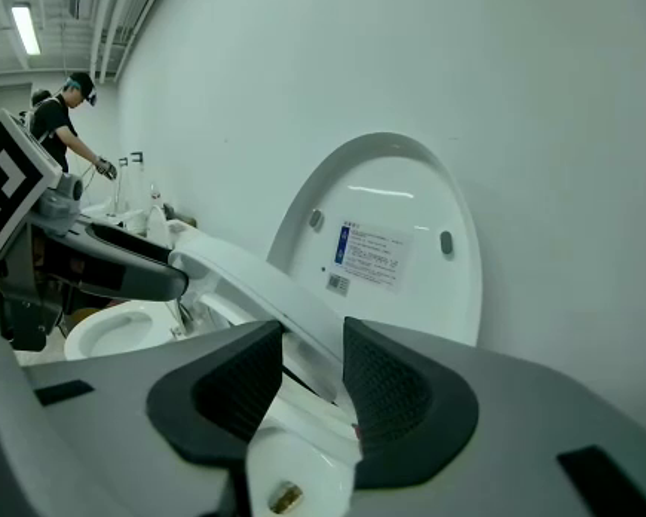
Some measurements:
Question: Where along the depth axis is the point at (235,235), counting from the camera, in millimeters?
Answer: around 883 mm

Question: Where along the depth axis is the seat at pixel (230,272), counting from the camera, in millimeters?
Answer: around 120 mm

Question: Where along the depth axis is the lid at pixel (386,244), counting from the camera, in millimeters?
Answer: around 419 mm

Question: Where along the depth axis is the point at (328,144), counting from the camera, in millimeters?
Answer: around 509 mm

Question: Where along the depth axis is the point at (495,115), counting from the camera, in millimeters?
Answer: around 295 mm

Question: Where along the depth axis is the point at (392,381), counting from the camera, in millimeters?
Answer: around 83 mm

